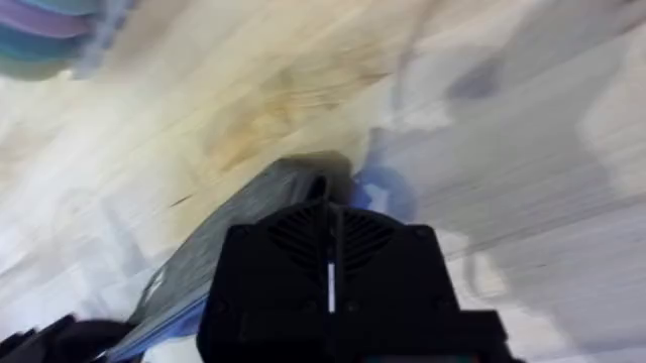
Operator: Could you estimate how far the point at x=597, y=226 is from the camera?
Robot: 22 cm.
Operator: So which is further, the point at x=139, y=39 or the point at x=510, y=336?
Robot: The point at x=139, y=39.
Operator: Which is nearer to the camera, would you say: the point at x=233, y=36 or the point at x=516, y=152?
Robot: The point at x=516, y=152.
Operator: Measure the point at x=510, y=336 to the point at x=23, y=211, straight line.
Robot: 58 cm.
